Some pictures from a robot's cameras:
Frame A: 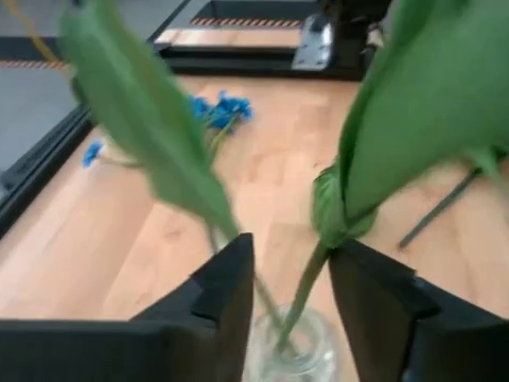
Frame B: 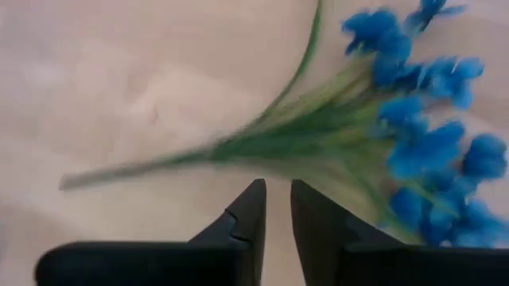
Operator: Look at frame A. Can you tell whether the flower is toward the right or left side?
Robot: left
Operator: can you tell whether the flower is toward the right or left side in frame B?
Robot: right
